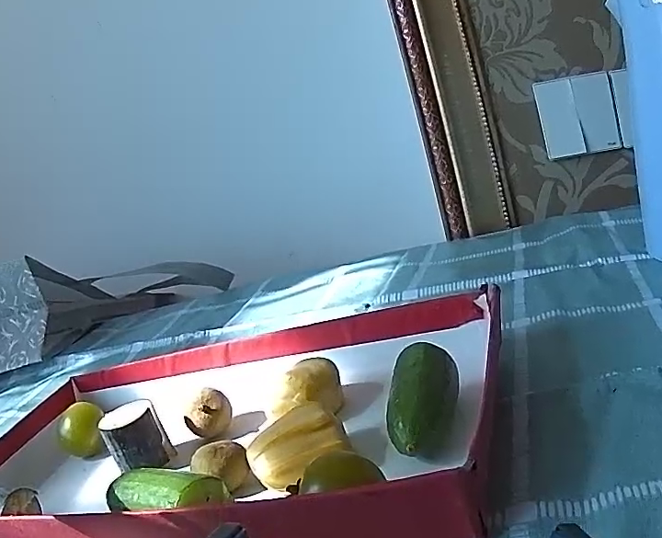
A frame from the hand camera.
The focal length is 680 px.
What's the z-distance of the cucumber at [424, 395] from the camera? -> 30.0 cm
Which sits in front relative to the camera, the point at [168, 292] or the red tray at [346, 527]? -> the red tray at [346, 527]
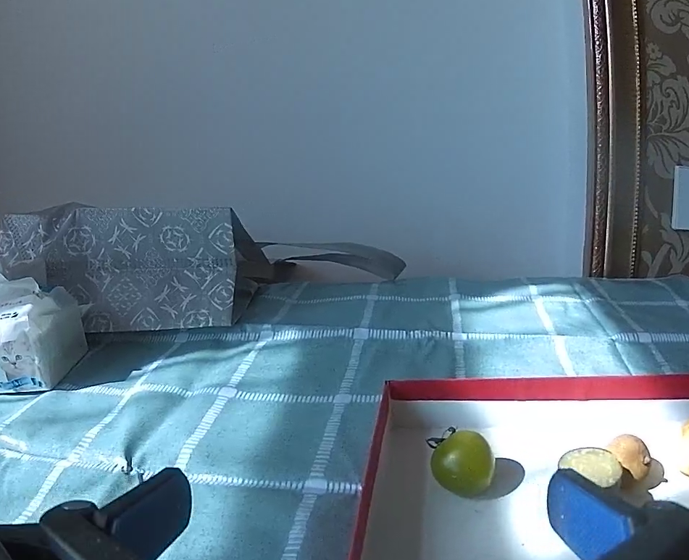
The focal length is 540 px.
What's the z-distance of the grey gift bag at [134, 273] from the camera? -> 52.1 cm
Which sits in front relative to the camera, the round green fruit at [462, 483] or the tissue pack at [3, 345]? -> the round green fruit
